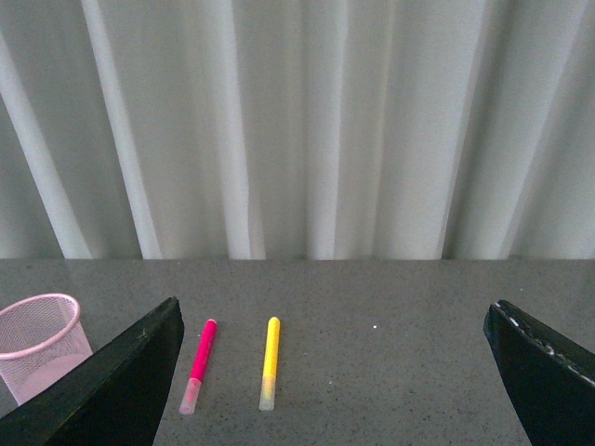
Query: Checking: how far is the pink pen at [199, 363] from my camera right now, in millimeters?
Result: 436 millimeters
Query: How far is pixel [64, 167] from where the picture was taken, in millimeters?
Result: 571 millimeters
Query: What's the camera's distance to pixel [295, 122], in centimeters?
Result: 57.8 centimeters
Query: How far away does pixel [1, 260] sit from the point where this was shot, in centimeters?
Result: 65.2 centimeters
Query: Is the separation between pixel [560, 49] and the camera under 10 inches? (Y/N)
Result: N
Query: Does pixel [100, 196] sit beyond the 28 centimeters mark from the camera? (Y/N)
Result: Y
